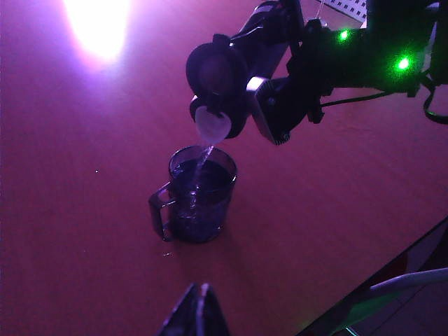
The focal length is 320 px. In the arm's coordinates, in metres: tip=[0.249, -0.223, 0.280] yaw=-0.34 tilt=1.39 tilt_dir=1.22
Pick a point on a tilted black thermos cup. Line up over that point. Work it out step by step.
Tilted black thermos cup: pixel (237, 66)
Going straight down, the gripper lands: below the image
Gap right in the image ≈ 0.014 m
Gap up in the image ≈ 0.235 m
Image right, in the arm's axes = (cos(yaw), sin(yaw)) = (cos(-0.34), sin(-0.34)) = (0.943, -0.333)
Image up, in the arm's axes = (-sin(yaw), cos(yaw)) = (0.333, 0.943)
Move = gap right * image right + gap up * image up = 0.014 * (0.943, -0.333) + 0.235 * (0.333, 0.943) = (0.091, 0.217) m
Goal = tip + move = (0.249, -0.223) + (0.091, 0.217) = (0.340, -0.006) m
Length of the move = sqrt(0.091^2 + 0.217^2) = 0.235 m
Lined up already (within 0.02 m)? 0.235 >= 0.02, so no
